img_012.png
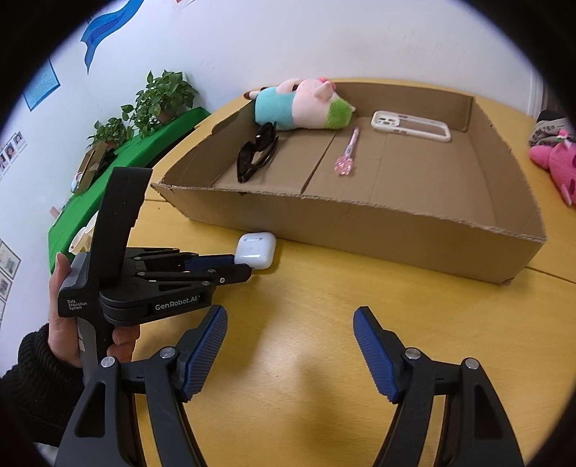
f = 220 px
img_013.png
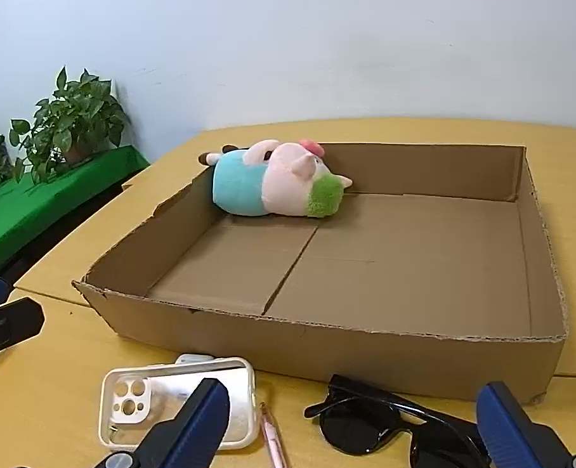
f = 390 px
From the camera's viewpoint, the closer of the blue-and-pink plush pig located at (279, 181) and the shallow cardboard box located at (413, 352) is the shallow cardboard box.
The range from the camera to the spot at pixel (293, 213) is 510 mm.
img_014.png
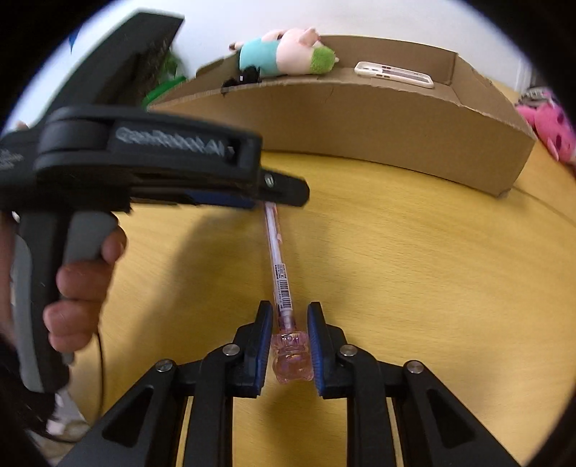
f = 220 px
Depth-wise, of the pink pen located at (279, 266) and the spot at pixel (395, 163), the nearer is the pink pen located at (279, 266).
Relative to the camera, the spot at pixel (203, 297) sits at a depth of 148 mm.
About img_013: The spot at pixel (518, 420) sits 76 mm from the camera.
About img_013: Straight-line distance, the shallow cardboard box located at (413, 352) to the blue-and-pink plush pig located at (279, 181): 309 mm.
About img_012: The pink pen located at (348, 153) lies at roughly 290 mm from the camera.
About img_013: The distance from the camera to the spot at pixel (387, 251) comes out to 431 mm.
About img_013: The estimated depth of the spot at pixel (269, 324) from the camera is 264 mm.
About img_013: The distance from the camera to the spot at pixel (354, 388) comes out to 267 mm.
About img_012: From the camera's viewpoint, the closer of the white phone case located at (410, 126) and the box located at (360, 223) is the box.
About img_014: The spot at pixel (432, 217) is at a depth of 143 mm.
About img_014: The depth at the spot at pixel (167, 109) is 176 mm.
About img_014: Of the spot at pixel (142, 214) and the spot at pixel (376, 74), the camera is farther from the spot at pixel (376, 74).
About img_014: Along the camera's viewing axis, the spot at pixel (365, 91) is 114 mm out.
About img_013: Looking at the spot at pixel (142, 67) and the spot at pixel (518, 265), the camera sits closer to the spot at pixel (518, 265).
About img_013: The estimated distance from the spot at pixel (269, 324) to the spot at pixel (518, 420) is 201 mm.
